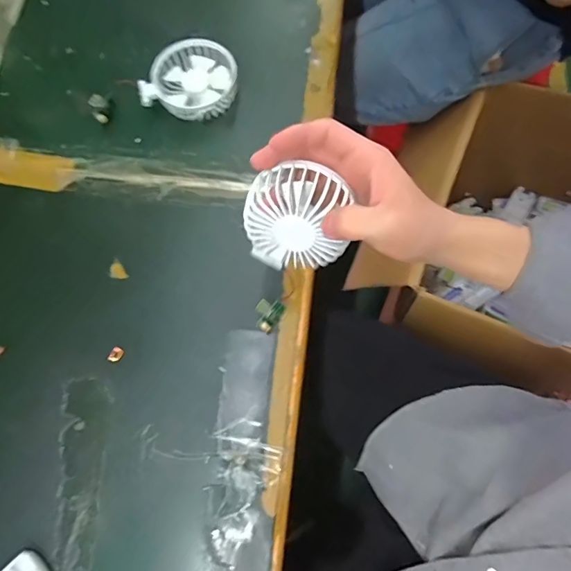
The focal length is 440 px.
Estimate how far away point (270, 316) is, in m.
0.408
